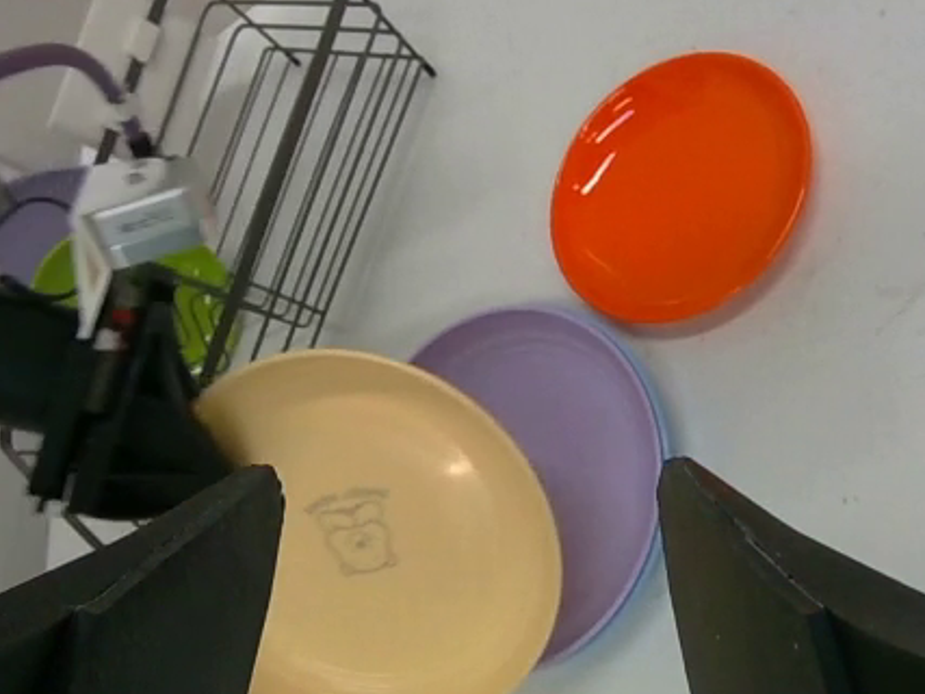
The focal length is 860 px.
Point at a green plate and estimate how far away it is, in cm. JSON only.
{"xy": [198, 309], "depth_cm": 64.8}
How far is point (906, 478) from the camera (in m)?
0.364
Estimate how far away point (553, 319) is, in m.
0.460
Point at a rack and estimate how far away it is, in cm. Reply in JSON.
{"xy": [269, 79], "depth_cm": 73.5}
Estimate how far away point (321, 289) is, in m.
0.624
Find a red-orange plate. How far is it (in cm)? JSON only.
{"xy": [679, 194], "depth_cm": 45.6}
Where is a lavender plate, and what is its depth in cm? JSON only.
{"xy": [553, 378], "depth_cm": 46.5}
